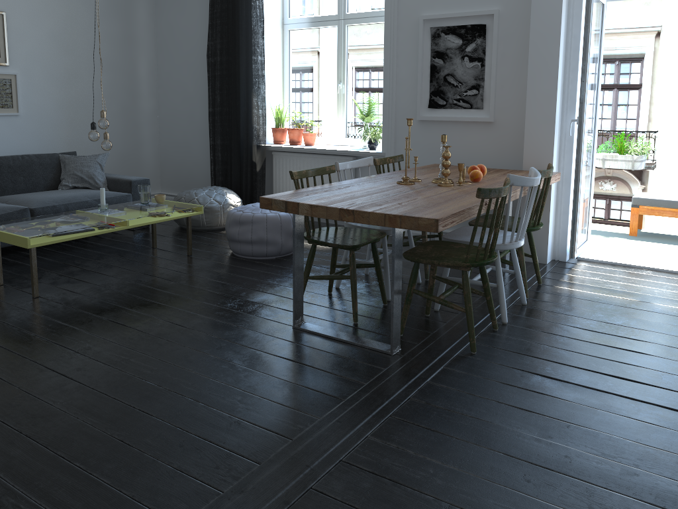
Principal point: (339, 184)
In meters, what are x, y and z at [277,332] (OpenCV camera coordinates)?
(-0.33, 0.78, 3.10)

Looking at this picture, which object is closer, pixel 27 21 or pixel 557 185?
pixel 557 185

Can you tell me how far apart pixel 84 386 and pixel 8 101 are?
4.07 m

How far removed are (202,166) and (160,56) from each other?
4.70 ft

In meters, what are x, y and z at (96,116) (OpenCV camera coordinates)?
(-2.64, -0.74, 6.37)

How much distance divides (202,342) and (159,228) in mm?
2879

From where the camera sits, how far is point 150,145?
700cm

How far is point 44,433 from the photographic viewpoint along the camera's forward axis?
213cm

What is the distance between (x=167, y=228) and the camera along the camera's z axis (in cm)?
561

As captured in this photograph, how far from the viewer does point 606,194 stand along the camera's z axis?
1216cm

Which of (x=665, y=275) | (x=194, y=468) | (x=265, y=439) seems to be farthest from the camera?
(x=665, y=275)

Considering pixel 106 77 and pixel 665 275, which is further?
pixel 106 77

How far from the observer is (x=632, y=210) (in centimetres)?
547

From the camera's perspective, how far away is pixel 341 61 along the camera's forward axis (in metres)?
6.08

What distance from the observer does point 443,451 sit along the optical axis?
6.69 feet

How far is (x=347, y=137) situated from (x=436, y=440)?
430 centimetres

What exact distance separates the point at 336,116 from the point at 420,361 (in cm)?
383

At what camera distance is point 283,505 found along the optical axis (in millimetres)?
1759

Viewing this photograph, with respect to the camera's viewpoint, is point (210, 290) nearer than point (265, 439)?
No

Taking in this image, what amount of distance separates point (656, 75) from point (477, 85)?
836cm

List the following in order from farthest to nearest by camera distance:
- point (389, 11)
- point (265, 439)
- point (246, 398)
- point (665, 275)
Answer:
1. point (389, 11)
2. point (665, 275)
3. point (246, 398)
4. point (265, 439)

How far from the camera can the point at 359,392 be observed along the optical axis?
2452 millimetres

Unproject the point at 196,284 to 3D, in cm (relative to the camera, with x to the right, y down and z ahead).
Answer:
(-95, 67, 390)
